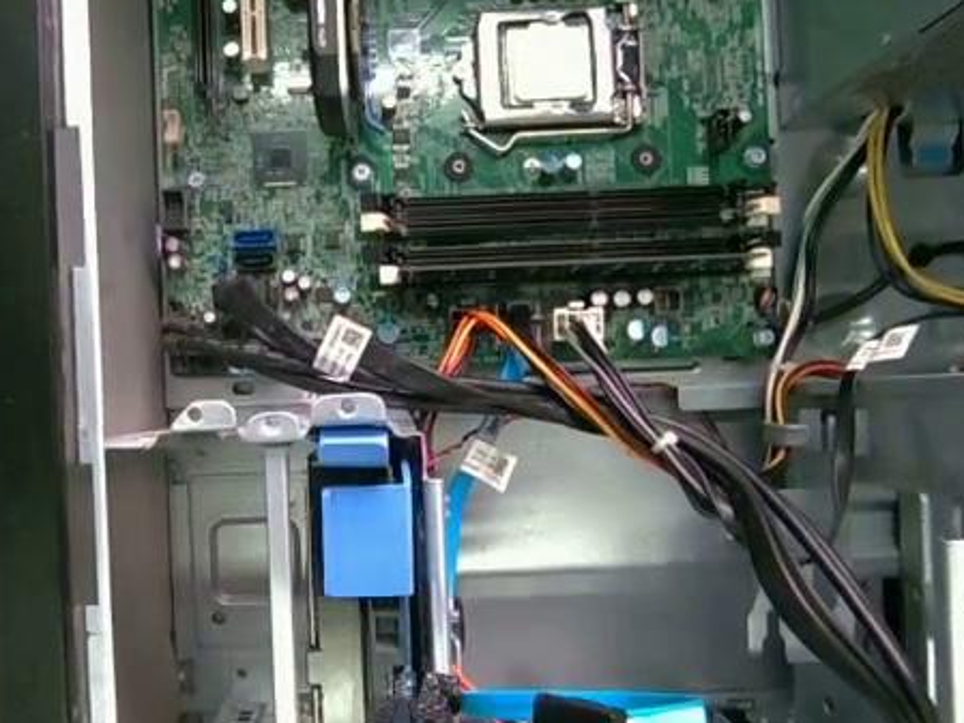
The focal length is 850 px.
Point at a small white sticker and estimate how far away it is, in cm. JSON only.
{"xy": [346, 337], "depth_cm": 26.6}
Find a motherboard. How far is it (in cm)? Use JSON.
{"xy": [451, 95], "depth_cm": 33.8}
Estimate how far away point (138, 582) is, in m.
0.300
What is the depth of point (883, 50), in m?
0.274
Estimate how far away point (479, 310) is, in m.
0.312
